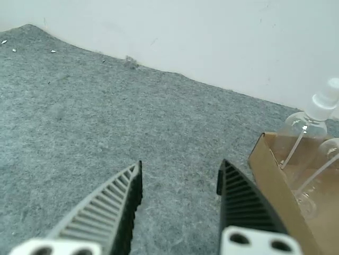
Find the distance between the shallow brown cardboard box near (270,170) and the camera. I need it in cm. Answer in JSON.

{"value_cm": 32.9}

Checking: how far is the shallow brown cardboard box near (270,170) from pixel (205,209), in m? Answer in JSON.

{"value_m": 0.104}

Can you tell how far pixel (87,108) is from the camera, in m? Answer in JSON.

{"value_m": 0.429}

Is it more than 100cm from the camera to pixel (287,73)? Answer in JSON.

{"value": false}

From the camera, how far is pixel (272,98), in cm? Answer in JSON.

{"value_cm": 58.1}

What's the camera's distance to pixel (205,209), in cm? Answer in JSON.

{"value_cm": 32.1}

